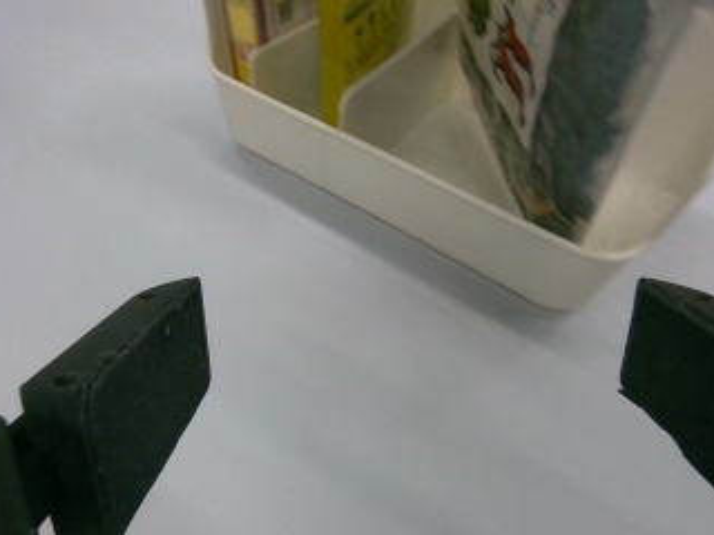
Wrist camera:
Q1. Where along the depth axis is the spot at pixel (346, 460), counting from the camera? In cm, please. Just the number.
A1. 17.3

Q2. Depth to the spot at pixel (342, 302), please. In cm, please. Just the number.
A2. 21.6

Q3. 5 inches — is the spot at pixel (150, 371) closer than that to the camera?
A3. yes

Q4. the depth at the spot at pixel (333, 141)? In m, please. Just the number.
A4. 0.216

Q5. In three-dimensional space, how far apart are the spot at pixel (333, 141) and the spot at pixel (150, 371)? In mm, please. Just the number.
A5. 159

